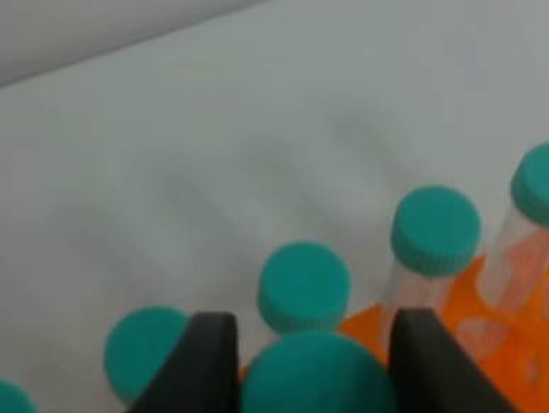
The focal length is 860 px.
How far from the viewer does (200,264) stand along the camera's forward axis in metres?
0.323

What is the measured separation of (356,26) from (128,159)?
0.133 m

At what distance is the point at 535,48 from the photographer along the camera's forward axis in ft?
1.326

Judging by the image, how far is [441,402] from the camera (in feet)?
0.309

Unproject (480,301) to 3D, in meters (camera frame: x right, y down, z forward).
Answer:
(0.063, 0.029, 0.263)

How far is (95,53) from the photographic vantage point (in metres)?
0.402

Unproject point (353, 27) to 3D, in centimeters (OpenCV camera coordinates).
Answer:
(3.8, -8.6, 41.0)

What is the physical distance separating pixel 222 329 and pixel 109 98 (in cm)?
27.5

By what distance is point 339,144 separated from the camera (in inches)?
14.27

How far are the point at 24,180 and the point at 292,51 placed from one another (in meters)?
0.135

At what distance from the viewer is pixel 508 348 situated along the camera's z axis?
0.272 metres

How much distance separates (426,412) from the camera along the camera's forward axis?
0.098m

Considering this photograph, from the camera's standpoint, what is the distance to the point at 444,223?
20.4 centimetres

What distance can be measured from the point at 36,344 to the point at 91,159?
84 mm

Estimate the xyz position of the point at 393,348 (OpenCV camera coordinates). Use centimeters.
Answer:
(1.6, 1.9, 11.4)

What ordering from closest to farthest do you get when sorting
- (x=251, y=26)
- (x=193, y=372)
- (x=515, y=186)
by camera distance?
1. (x=193, y=372)
2. (x=515, y=186)
3. (x=251, y=26)

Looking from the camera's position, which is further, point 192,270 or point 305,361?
point 192,270

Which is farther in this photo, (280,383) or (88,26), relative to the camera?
(88,26)

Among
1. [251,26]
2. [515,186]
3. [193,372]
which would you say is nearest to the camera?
[193,372]

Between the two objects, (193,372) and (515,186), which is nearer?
(193,372)

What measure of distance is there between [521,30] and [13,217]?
250 millimetres

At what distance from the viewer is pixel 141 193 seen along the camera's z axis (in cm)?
34.3

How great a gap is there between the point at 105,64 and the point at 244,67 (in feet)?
0.205
